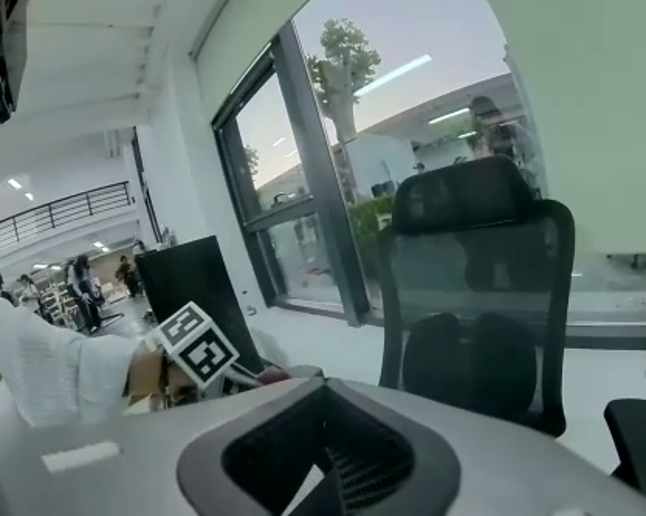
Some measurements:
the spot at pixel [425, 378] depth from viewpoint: 51.6 cm
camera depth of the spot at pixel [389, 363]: 58.9 cm
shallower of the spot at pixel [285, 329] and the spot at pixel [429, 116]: the spot at pixel [429, 116]
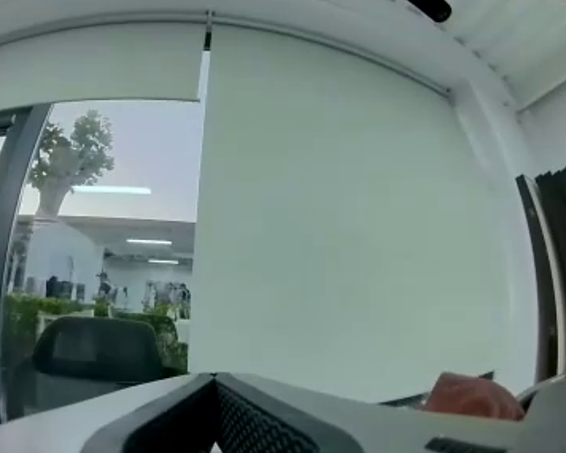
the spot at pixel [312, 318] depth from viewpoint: 79.9 cm
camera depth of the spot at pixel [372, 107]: 127.0 cm
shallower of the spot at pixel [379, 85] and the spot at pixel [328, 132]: the spot at pixel [328, 132]
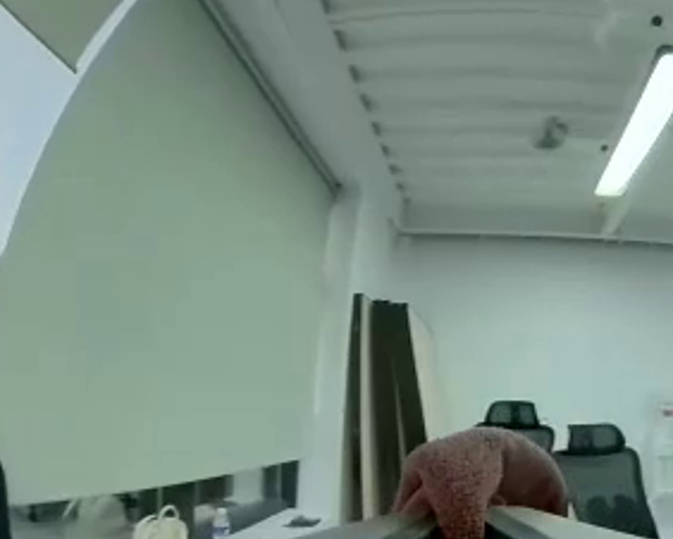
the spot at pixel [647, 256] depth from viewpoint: 255.4 cm
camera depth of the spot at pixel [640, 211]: 253.5 cm
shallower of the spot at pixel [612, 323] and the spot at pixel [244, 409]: the spot at pixel [244, 409]
